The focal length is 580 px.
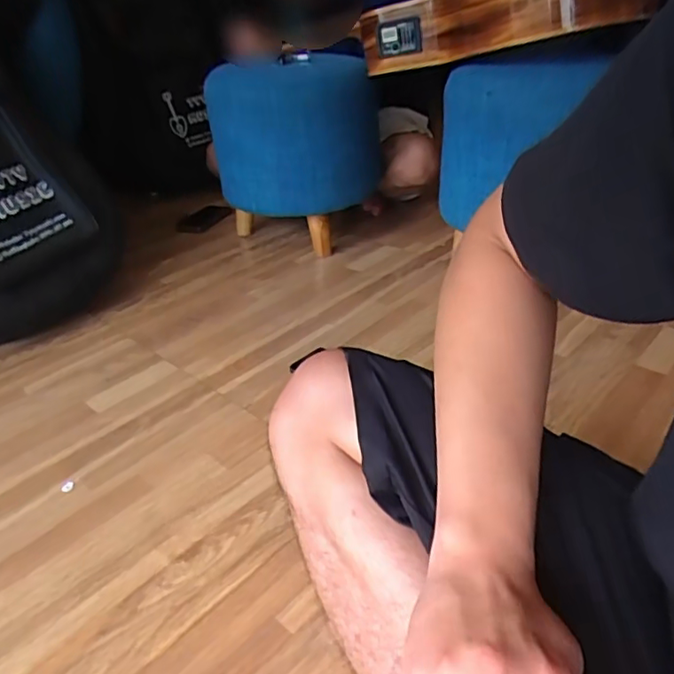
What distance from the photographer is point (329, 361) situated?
49.7cm

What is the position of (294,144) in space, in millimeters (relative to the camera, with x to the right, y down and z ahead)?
(-87, -396, 1191)

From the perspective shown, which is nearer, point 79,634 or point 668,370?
point 79,634

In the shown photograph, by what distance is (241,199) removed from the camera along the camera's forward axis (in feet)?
3.971

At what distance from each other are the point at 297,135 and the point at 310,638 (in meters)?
0.952

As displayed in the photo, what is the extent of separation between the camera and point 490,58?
919mm

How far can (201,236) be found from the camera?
1407 millimetres

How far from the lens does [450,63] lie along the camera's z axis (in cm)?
103.5

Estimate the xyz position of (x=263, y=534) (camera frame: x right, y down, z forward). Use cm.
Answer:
(-8.3, 22.3, 65.3)

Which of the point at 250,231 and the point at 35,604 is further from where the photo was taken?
the point at 250,231

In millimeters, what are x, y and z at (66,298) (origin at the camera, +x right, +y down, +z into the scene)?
(-488, -69, 1039)

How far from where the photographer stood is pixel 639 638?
33.9 cm

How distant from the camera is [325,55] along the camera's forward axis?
1.233m

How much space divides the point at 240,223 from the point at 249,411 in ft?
2.167

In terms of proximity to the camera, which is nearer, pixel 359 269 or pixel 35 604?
pixel 35 604

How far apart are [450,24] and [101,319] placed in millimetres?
821

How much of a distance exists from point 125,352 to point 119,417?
178 mm

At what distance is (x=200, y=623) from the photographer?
0.568 meters

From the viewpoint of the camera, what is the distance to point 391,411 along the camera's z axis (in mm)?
434

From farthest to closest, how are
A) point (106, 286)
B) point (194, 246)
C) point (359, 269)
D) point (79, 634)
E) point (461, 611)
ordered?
1. point (194, 246)
2. point (359, 269)
3. point (106, 286)
4. point (79, 634)
5. point (461, 611)

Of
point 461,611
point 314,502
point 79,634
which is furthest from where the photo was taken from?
point 79,634

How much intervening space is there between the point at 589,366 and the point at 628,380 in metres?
0.056

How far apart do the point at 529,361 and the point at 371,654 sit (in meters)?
0.231
